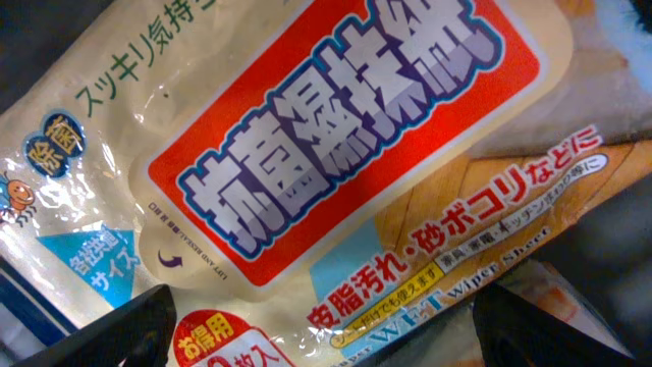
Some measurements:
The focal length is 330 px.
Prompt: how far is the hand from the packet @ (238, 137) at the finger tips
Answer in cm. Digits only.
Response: 5.2

